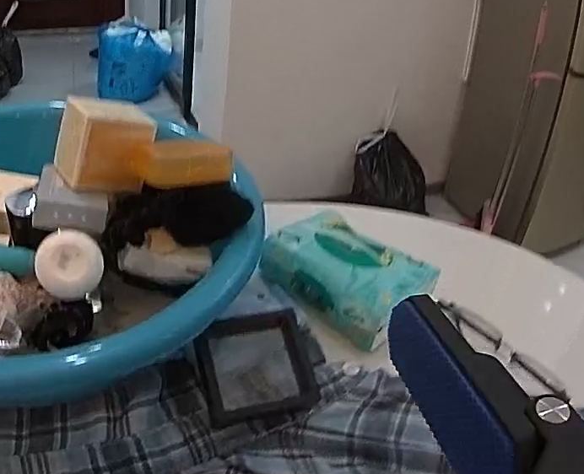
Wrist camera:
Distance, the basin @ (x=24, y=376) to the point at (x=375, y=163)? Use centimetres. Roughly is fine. 163 cm
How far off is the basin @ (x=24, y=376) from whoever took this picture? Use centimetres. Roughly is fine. 20 cm
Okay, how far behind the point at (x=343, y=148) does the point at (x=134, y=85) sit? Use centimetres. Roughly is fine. 68 cm
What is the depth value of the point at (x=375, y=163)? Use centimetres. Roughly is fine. 176 cm
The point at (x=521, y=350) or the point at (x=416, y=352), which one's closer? The point at (x=416, y=352)
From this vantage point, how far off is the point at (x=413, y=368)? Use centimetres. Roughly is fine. 11 cm
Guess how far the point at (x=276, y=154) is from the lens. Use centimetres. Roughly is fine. 171 cm
